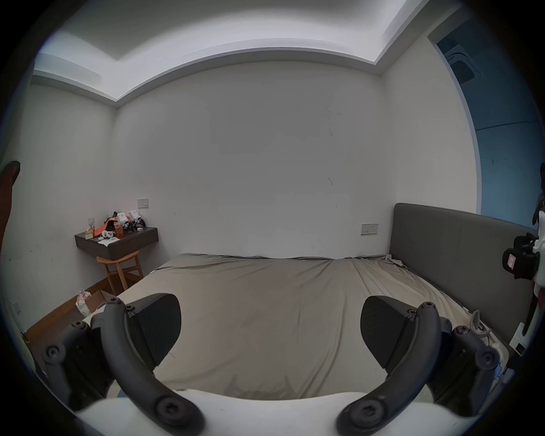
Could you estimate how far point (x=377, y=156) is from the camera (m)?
1.16
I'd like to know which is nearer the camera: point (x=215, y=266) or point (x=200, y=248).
point (x=215, y=266)
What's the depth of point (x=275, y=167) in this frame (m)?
1.22
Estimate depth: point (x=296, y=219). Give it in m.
1.28
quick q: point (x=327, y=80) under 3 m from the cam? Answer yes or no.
Yes.
